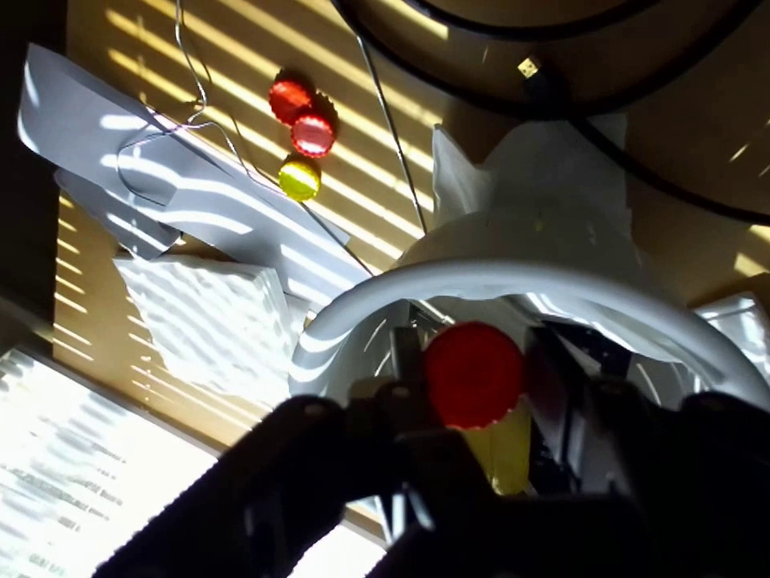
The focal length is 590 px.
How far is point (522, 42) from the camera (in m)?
0.343
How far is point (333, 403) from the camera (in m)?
0.122
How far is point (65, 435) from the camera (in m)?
0.694
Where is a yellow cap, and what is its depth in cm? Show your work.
Pixel: (299, 173)
Opposite edges: (278, 180), (320, 180)
Span in the image = 320 - 278 = 42 px
Real span ~ 3.3 cm
Depth = focal length * real span / span in the image = 590 * 3.3 / 42 = 46.4 cm
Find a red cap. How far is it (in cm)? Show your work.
Pixel: (310, 129)
Opposite edges: (292, 125), (332, 145)
Span in the image = sqrt((332 - 292)**2 + (145 - 125)**2) = 45 px
Real span ~ 3.1 cm
Depth = focal length * real span / span in the image = 590 * 3.1 / 45 = 40.6 cm
